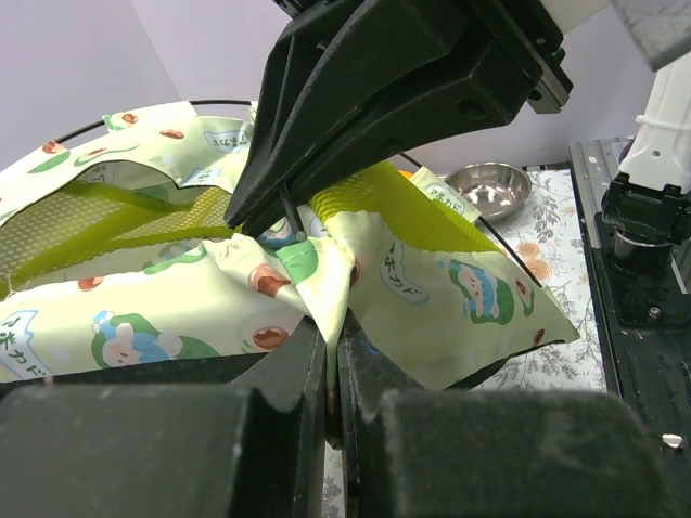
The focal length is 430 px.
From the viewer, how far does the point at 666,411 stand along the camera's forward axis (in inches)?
16.71

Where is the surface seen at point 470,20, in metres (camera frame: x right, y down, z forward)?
(0.032, -0.060, 0.108)

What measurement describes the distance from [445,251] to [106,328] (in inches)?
6.76

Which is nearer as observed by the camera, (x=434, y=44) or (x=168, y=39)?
(x=434, y=44)

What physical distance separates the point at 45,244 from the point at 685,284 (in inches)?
25.42

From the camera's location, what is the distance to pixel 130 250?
314 millimetres

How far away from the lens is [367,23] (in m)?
0.106

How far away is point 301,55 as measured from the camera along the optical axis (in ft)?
0.516

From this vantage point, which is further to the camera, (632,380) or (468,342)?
(632,380)

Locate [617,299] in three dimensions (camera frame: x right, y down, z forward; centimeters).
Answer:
(32.8, 4.9, 51.4)

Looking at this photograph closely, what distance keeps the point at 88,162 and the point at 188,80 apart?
0.640 meters

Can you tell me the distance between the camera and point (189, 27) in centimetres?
77.0

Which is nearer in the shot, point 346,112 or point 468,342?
point 346,112

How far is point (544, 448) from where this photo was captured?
0.103 ft

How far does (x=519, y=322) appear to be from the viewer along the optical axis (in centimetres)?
26.3

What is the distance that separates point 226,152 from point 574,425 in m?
0.335

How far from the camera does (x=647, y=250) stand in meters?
0.497

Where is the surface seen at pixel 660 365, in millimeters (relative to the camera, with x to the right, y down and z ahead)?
(336, 114, 455)

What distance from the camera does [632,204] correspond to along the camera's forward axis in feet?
1.485

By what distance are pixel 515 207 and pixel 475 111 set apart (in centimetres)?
57.2

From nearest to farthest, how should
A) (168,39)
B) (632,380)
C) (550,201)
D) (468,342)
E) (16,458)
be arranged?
(16,458), (468,342), (632,380), (550,201), (168,39)

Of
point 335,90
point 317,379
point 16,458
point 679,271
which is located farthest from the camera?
point 679,271

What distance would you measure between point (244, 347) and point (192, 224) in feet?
0.596
